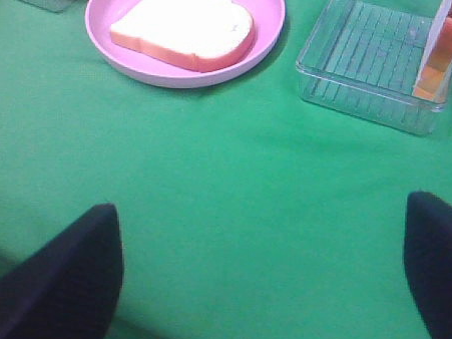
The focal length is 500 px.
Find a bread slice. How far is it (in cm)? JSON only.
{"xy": [191, 29], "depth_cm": 50.1}
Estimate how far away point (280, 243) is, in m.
0.38
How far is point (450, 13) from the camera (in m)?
0.41
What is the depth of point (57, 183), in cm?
41.6
